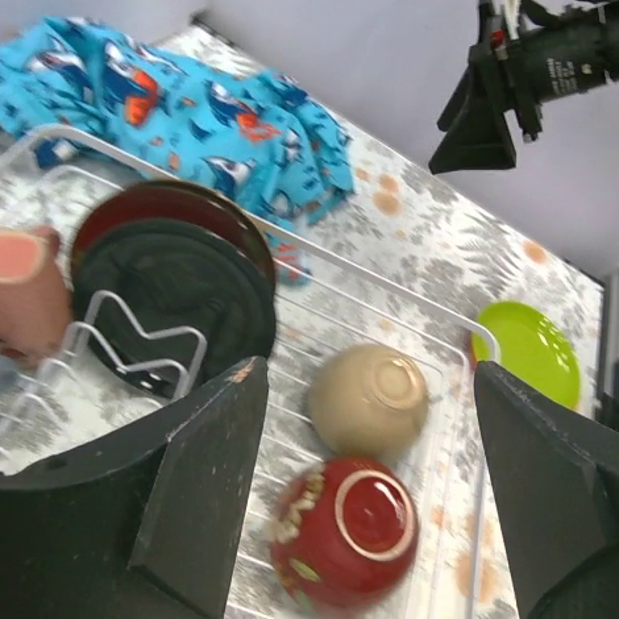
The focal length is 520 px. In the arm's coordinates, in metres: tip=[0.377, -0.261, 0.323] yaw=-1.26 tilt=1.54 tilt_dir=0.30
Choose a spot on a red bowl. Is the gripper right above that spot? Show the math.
Red bowl: at (345, 531)
Going straight down, the gripper lands at: (204, 568)
Error right in the picture: about 0.074 m
Error up in the picture: about 0.014 m
Picture right, in the arm's axes = (cos(yaw), sin(yaw)) = (cos(-1.26), sin(-1.26)) = (0.306, -0.952)
Picture up, in the arm's axes = (-sin(yaw), cos(yaw)) = (0.952, 0.306)
Move = error right * picture right + error up * picture up = 0.074 * (0.306, -0.952) + 0.014 * (0.952, 0.306) = (0.036, -0.066) m
New position = tip + move = (0.377, -0.261) + (0.036, -0.066) = (0.413, -0.327) m
Length of the move = sqrt(0.036^2 + (-0.066)^2) = 0.075 m
Lined up (within 0.02 m)? 0.075 >= 0.02, so no
